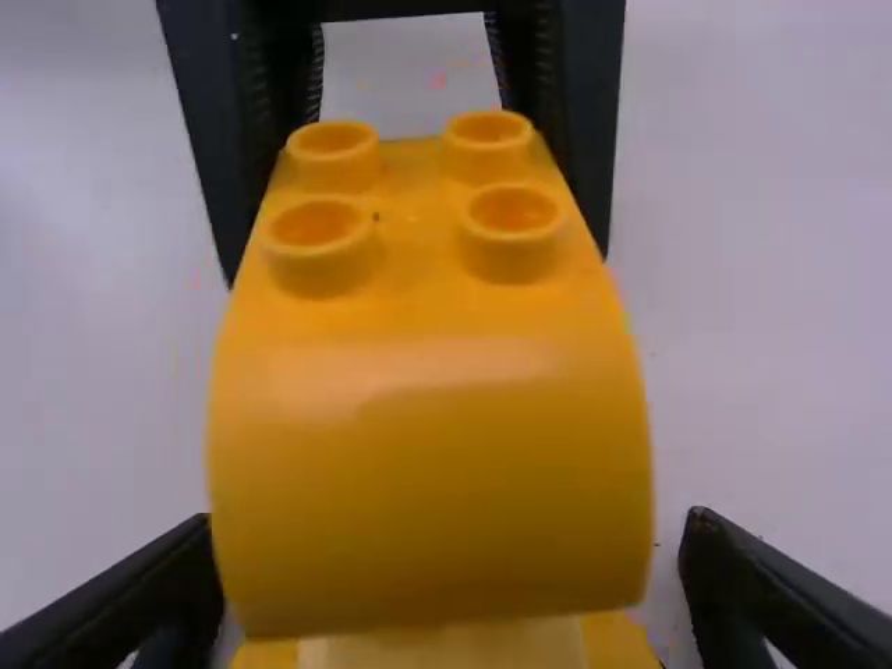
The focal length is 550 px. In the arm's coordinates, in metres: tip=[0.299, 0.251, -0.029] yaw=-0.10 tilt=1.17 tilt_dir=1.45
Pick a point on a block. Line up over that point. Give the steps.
Block: at (432, 474)
Going straight down, the gripper lands at: (451, 541)
Gap right in the picture ~ -0.003 m
Gap up in the picture ~ -0.016 m, after correcting for the viewing angle (in raw pixels, the point is above the landing spot)
Picture right, in the arm's axes = (cos(yaw), sin(yaw)) = (cos(-0.10), sin(-0.10)) = (0.995, -0.100)
Picture up, in the arm's axes = (-sin(yaw), cos(yaw)) = (0.100, 0.995)
Move = gap right * picture right + gap up * picture up = -0.003 * (0.995, -0.100) + (-0.016) * (0.100, 0.995) = (-0.005, -0.016) m
Target = tip + move = (0.299, 0.251) + (-0.005, -0.016) = (0.294, 0.235) m
Distance to move = sqrt((-0.005)**2 + (-0.016)**2) = 0.017 m
Lined up already (within 0.02 m)? 0.017 < 0.02, so yes
